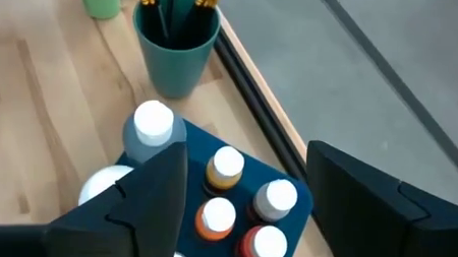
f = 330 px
Q: If the image were flipped so that up becomes down, which side of the white-capped bottle seen at (276, 197) would the teal cup be on, right or left?
A. right
B. left
A: B.
Q: If one sentence says the white cap seen at (154, 115) is not left of centre and another says the white cap seen at (154, 115) is not right of centre, which sentence is wrong, the second or the first?
A. the first
B. the second
A: A.
Q: If the image were flipped left-to-right, on which side of the teal cup would the white-capped bottle seen at (276, 197) be, right or left?
A. right
B. left
A: B.
